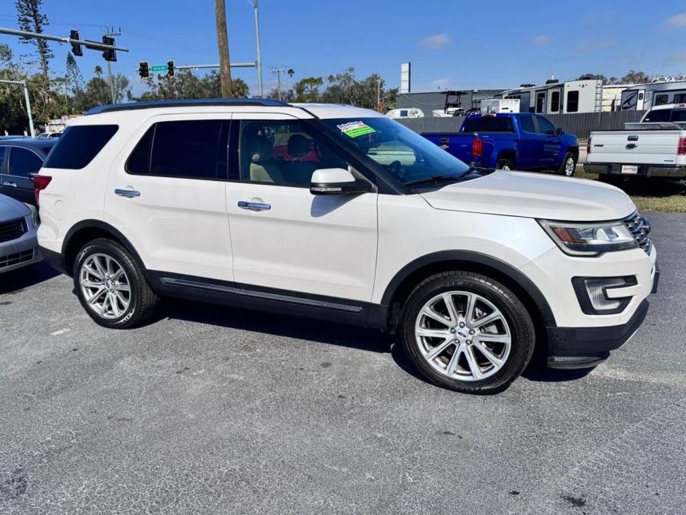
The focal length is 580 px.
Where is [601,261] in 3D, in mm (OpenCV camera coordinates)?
(1506, 23, 3449)

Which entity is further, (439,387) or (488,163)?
(488,163)

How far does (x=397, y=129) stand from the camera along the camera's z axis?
4876mm

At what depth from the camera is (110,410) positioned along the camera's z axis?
12.0ft

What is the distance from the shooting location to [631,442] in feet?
10.7

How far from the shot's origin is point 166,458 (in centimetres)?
314

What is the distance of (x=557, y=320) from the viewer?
350 centimetres

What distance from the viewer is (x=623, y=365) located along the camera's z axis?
4257mm

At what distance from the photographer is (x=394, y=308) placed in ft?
13.2

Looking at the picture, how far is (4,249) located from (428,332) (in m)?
4.93

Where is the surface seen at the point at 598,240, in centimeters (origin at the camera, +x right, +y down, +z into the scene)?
(151, -10, 349)

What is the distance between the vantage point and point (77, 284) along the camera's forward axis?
5229 millimetres

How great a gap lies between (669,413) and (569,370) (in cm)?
71

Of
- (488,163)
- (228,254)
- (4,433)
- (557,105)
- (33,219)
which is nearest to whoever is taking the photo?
(4,433)

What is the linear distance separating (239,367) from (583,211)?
2.58 m

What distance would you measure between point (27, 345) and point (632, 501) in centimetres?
452

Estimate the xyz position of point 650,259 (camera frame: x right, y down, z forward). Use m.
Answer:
(1.96, 0.01, 3.78)

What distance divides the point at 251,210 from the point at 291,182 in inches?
14.0

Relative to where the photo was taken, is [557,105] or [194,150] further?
[557,105]

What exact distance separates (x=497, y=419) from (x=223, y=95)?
1864cm

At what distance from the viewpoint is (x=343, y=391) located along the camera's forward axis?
12.8 ft

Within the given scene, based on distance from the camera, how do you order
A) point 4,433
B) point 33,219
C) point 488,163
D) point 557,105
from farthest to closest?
point 557,105 > point 488,163 > point 33,219 > point 4,433
